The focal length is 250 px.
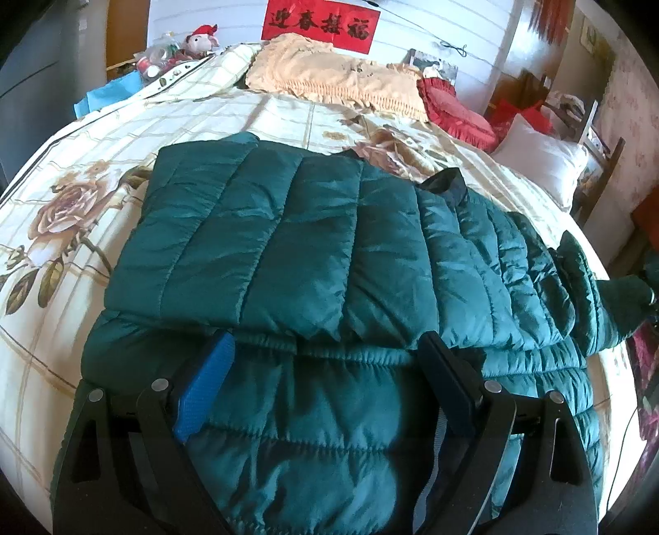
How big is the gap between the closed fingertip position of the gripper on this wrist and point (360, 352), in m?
0.022

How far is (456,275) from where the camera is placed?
14.7cm

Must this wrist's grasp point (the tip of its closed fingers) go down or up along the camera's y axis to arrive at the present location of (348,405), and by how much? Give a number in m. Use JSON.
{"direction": "down", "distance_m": 0.031}

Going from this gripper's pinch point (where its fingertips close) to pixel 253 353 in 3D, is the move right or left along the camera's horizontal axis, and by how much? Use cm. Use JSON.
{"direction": "left", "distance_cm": 3.6}

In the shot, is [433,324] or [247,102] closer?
[433,324]

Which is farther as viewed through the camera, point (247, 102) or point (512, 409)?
point (247, 102)

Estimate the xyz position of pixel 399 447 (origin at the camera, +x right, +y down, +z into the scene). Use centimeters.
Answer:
(3.6, 8.7, 9.8)

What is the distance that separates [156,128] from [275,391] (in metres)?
0.498

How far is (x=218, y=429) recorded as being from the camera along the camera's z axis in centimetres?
9.2

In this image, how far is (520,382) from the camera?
5.30 inches

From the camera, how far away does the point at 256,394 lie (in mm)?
107

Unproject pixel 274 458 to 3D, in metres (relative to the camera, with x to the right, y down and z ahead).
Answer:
(-0.023, 0.084, 0.089)

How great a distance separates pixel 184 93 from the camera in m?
0.560

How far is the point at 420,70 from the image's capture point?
0.829m

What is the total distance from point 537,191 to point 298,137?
26.89 inches

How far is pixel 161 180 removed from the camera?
162 millimetres

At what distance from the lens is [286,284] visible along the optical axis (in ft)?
0.410

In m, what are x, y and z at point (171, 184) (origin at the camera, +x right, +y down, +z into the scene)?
(-0.114, -0.063, 0.156)

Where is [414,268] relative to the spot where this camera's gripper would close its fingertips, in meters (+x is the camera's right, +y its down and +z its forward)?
(0.052, -0.035, 0.010)

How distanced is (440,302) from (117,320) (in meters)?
0.189

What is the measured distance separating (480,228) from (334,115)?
408 millimetres

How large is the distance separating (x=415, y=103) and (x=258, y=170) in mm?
857

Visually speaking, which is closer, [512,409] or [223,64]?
[512,409]

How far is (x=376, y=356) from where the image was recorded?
0.434 feet

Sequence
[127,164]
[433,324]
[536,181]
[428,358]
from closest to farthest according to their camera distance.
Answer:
[428,358], [433,324], [127,164], [536,181]

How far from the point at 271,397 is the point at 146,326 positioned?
8.0cm

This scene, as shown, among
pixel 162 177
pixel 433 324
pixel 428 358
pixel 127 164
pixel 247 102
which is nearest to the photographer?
pixel 428 358
